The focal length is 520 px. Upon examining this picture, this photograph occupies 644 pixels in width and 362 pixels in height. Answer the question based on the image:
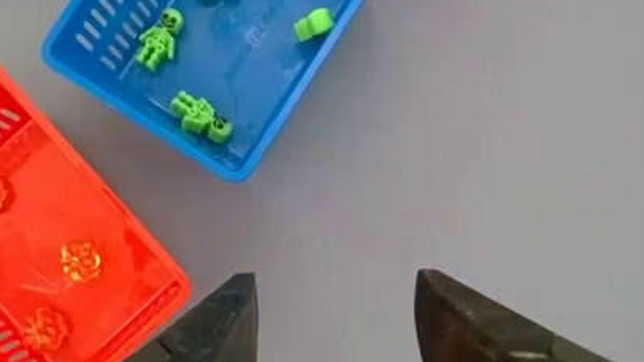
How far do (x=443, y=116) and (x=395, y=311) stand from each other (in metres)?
0.11

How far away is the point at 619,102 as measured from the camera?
11.87 inches

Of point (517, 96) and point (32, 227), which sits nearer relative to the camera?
point (32, 227)

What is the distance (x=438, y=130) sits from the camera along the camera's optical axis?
11.58 inches

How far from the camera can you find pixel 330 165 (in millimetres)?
288

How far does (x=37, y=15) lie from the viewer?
0.29m

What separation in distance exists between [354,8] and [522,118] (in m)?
0.12

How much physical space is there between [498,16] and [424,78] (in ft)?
0.18

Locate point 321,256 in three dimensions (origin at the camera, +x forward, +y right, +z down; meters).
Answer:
(0.282, -0.001, 0.041)

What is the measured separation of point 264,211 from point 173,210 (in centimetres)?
5.0

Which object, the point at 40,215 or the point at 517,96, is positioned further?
the point at 517,96

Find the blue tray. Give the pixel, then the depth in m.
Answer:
(232, 43), 0.291 m

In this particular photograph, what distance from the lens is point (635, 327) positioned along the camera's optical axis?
286 millimetres

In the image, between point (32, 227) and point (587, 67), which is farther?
point (587, 67)

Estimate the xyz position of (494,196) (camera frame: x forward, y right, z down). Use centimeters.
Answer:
(29.1, 9.4, 0.9)

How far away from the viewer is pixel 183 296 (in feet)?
0.72

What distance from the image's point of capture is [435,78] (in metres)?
0.30

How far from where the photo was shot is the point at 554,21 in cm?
30.6
